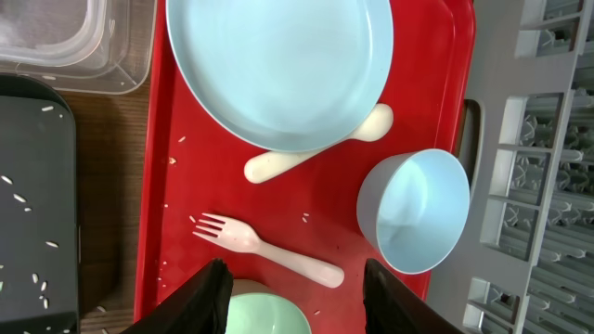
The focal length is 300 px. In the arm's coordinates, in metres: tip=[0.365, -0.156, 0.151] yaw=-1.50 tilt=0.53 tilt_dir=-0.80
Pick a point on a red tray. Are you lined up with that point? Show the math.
Red tray: at (200, 185)
Going straight down, the gripper lands at: (215, 186)
Error right in the image ≈ -0.011 m
Error up in the image ≈ 0.002 m
Image right, in the arm's axes = (cos(yaw), sin(yaw)) = (cos(-1.50), sin(-1.50)) = (0.071, -0.997)
Image up, in the arm's axes = (-sin(yaw), cos(yaw)) = (0.997, 0.071)
Move = error right × image right + error up × image up = -0.011 × (0.071, -0.997) + 0.002 × (0.997, 0.071) = (0.001, 0.011) m
Goal = tip + move = (0.365, -0.156) + (0.001, 0.011) = (0.366, -0.145) m
Distance to move = √(0.001² + 0.011²) = 0.011 m
Lined up (within 0.02 m)? 0.011 < 0.02, so yes
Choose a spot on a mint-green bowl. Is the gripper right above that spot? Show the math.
Mint-green bowl: at (263, 314)
Going straight down, the gripper lands at: (215, 186)
Error right in the image ≈ 0.037 m
Error up in the image ≈ -0.113 m
Image right, in the arm's axes = (cos(yaw), sin(yaw)) = (cos(-1.50), sin(-1.50)) = (0.071, -0.997)
Image up, in the arm's axes = (-sin(yaw), cos(yaw)) = (0.997, 0.071)
Move = error right × image right + error up × image up = 0.037 × (0.071, -0.997) + (-0.113) × (0.997, 0.071) = (-0.110, -0.045) m
Goal = tip + move = (0.365, -0.156) + (-0.110, -0.045) = (0.255, -0.201) m
Distance to move = √((-0.110)² + (-0.045)²) = 0.119 m
Lined up (within 0.02 m)? 0.119 ≥ 0.02, so no
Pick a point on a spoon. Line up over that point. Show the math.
Spoon: at (273, 162)
Going straight down, the gripper lands at: (215, 186)
Error right in the image ≈ 0.046 m
Error up in the image ≈ 0.018 m
Image right, in the arm's axes = (cos(yaw), sin(yaw)) = (cos(-1.50), sin(-1.50)) = (0.071, -0.997)
Image up, in the arm's axes = (-sin(yaw), cos(yaw)) = (0.997, 0.071)
Move = error right × image right + error up × image up = 0.046 × (0.071, -0.997) + 0.018 × (0.997, 0.071) = (0.021, -0.045) m
Goal = tip + move = (0.365, -0.156) + (0.021, -0.045) = (0.386, -0.201) m
Distance to move = √(0.021² + (-0.045)²) = 0.050 m
Lined up to begin with (within 0.02 m)? 0.050 ≥ 0.02, so no
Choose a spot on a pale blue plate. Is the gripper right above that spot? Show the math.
Pale blue plate: at (285, 59)
Going straight down, the gripper lands at: (215, 186)
Error right in the image ≈ 0.057 m
Error up in the image ≈ 0.102 m
Image right, in the arm's axes = (cos(yaw), sin(yaw)) = (cos(-1.50), sin(-1.50)) = (0.071, -0.997)
Image up, in the arm's axes = (-sin(yaw), cos(yaw)) = (0.997, 0.071)
Move = error right × image right + error up × image up = 0.057 × (0.071, -0.997) + 0.102 × (0.997, 0.071) = (0.106, -0.050) m
Goal = tip + move = (0.365, -0.156) + (0.106, -0.050) = (0.471, -0.206) m
Distance to move = √(0.106² + (-0.050)²) = 0.117 m
Lined up (within 0.02 m)? 0.117 ≥ 0.02, so no
